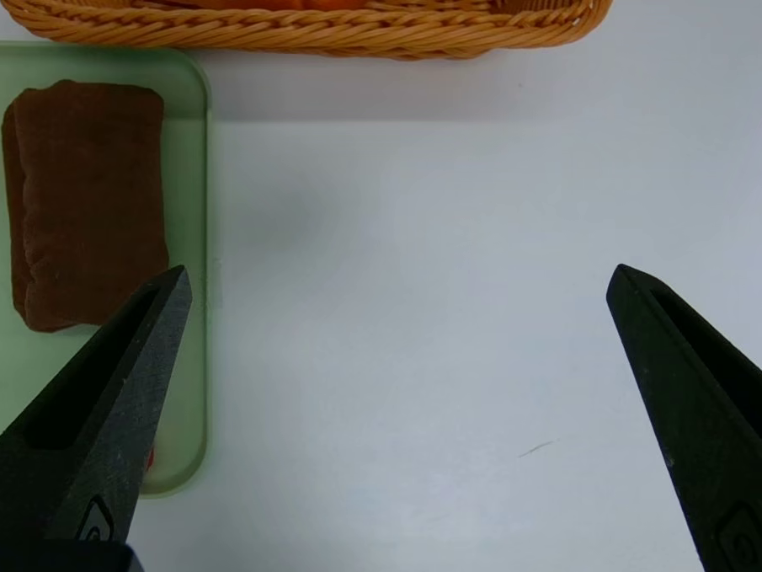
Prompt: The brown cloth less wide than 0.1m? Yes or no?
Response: Yes.

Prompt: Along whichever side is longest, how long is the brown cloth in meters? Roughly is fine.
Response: ~0.12m.

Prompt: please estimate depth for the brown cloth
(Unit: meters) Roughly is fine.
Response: ~0.27m.

